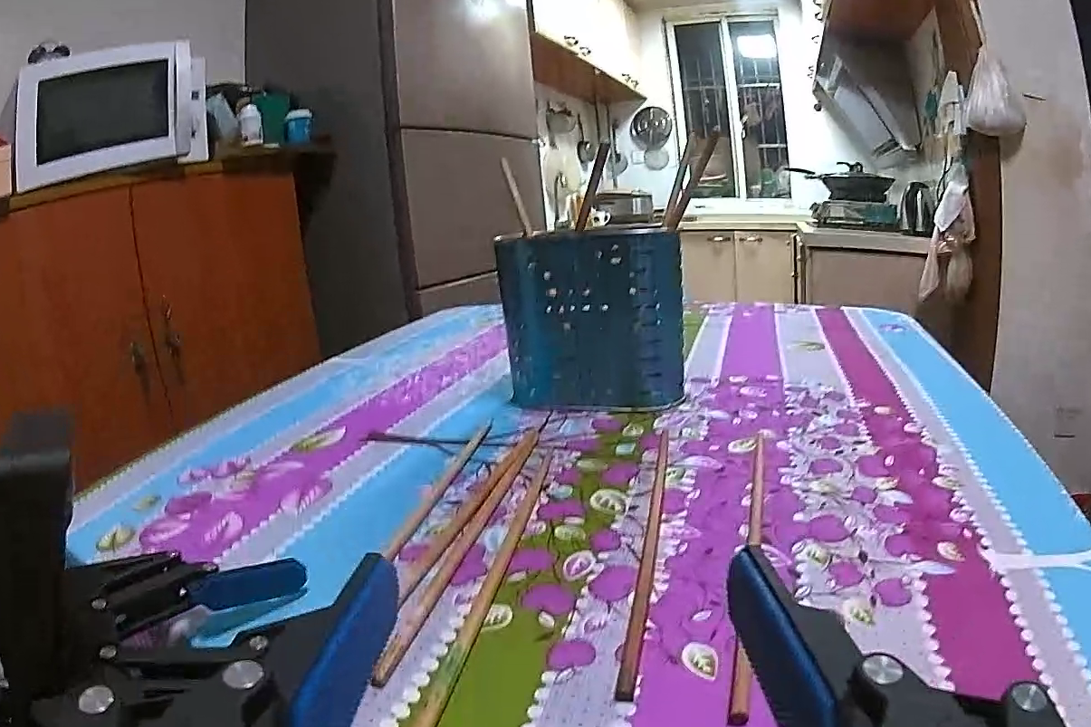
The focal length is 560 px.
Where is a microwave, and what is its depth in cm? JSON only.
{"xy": [155, 108], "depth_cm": 66.4}
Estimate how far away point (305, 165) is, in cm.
113.2
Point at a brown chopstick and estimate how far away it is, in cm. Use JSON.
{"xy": [628, 676], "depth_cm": 18.8}
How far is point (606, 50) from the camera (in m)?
2.492
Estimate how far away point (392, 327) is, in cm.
116.9
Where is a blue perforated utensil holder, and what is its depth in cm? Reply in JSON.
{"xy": [593, 304], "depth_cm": 40.9}
